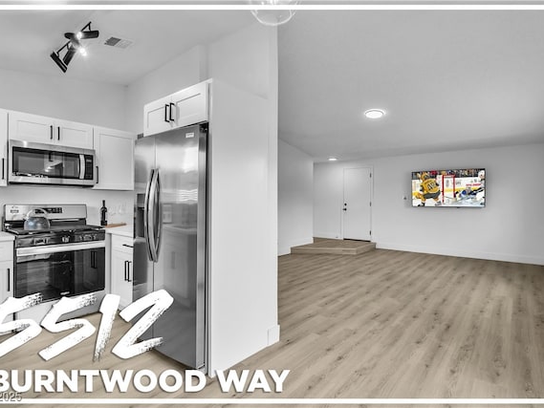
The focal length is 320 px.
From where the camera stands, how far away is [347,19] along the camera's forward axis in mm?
2821

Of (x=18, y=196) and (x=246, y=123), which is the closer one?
(x=246, y=123)

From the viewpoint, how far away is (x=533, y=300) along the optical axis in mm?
3759

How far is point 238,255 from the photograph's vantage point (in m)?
2.31

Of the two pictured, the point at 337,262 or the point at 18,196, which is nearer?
the point at 18,196

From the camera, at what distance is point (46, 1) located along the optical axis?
2402 millimetres

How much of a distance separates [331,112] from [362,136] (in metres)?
1.20

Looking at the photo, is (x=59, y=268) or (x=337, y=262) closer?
(x=59, y=268)

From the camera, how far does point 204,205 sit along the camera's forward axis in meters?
2.13

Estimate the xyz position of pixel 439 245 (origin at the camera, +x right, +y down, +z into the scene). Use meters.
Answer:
(3.55, 0.87, 6.81)

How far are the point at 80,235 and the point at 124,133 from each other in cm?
128

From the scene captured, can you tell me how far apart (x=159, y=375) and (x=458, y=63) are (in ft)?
13.0

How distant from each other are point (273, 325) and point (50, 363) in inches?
63.8

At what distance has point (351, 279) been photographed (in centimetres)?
471

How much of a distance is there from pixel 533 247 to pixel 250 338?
5996 mm

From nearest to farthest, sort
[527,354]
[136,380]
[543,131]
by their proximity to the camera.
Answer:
[136,380]
[527,354]
[543,131]

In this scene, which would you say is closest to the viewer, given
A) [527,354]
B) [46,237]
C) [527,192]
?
[527,354]

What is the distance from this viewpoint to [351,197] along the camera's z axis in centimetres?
819

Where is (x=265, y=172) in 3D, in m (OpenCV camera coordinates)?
(-0.05, -0.25, 2.51)

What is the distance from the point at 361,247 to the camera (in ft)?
22.9

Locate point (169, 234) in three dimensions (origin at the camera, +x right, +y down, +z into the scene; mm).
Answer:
(-727, 217, 2292)

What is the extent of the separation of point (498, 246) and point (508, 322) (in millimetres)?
3724

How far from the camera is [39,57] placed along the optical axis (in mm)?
3190
